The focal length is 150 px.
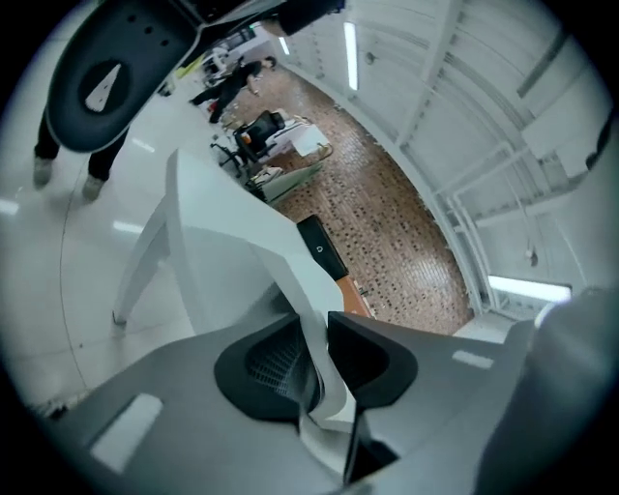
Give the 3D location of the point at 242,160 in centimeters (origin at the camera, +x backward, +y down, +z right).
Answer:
(-216.3, -145.3, -116.0)

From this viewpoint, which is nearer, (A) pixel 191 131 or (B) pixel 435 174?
(A) pixel 191 131

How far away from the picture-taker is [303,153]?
1.942 meters

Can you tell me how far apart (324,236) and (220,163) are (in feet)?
6.521

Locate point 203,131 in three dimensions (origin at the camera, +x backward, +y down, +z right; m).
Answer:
(-1.474, -1.595, -1.502)

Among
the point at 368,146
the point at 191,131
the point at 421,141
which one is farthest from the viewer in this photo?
the point at 368,146

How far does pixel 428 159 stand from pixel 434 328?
2.684 meters

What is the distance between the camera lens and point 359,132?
218.4 centimetres

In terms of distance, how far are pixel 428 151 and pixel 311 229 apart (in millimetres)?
2537

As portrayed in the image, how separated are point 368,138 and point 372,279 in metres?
2.395

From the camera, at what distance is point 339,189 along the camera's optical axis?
219.0 cm

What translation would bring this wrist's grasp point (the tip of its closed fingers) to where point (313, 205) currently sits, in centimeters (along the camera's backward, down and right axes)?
(-215.0, -67.6, 5.1)

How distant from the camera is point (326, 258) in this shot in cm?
45.7

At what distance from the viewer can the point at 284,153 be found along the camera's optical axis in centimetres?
236.6

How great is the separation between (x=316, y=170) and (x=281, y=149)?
786mm

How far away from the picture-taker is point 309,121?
1957mm

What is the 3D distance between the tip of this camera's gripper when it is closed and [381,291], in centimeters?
221.0

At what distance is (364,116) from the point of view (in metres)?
2.163

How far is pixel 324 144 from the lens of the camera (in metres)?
1.864

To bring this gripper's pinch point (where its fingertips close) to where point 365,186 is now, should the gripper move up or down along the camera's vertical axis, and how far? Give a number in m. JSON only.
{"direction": "up", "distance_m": 0.969}

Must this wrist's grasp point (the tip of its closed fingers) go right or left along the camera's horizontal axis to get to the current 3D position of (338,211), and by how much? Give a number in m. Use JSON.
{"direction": "right", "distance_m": 0.432}

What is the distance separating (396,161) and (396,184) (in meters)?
0.416

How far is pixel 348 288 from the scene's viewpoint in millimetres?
433

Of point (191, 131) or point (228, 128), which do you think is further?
point (228, 128)

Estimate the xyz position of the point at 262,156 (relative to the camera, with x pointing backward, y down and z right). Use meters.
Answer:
(-2.011, -1.382, -0.739)

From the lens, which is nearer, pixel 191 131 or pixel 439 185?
pixel 191 131

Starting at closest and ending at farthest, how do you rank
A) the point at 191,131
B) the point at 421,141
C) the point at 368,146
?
the point at 191,131, the point at 421,141, the point at 368,146
